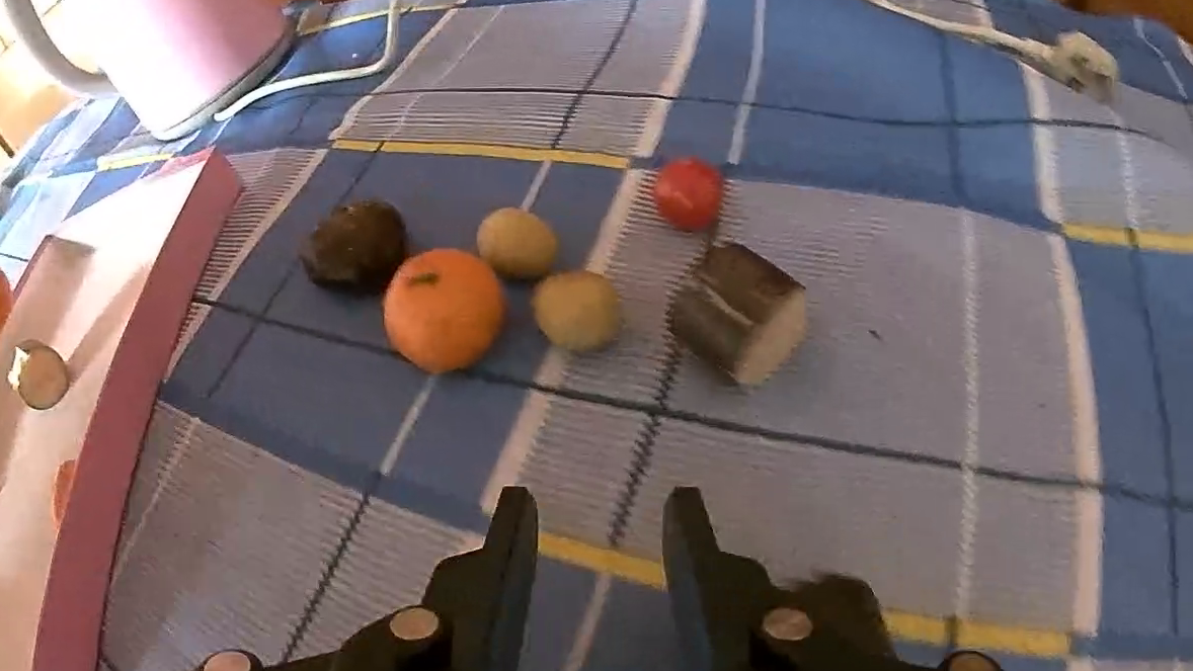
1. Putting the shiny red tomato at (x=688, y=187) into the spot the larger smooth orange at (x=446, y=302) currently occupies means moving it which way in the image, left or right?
Left.
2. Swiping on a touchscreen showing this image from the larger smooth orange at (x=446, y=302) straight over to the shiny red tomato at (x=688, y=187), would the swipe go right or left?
Right.
